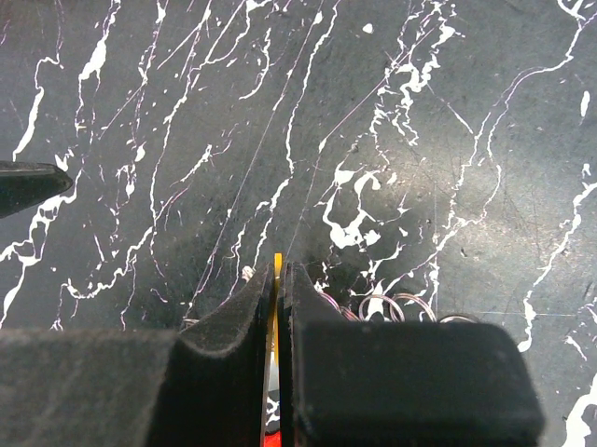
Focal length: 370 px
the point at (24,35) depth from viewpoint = 244 mm
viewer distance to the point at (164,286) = 218 mm
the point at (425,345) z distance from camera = 33 mm
